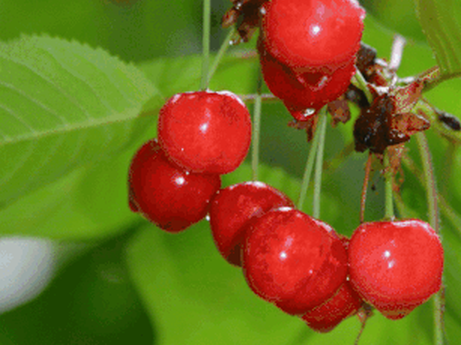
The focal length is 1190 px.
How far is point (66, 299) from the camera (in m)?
0.441
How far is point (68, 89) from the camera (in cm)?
21.3
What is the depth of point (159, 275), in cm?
32.2
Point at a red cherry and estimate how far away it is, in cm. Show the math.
Position in the image: (293, 260)
Endpoints: (247, 228), (335, 290)
Apparent size = √((335 - 247)² + (290 - 228)²) = 108 px
Actual size ≈ 1.9 cm
Distance from the camera = focal length × actual size / apparent size = 1190 × 1.9 / 108 = 20.9 cm
